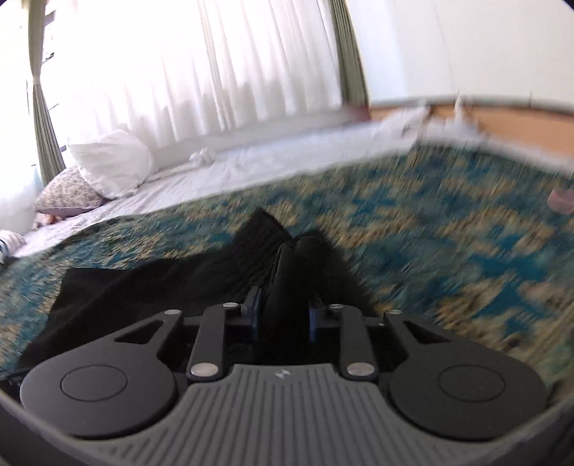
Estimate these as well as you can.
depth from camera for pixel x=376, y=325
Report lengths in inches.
~3.2 inches
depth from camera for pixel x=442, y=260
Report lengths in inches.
~8.5 inches
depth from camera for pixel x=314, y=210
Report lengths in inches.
~16.0 inches
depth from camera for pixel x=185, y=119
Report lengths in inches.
~60.4 inches
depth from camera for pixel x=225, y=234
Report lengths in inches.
~15.4 inches
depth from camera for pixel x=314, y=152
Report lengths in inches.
~35.4 inches
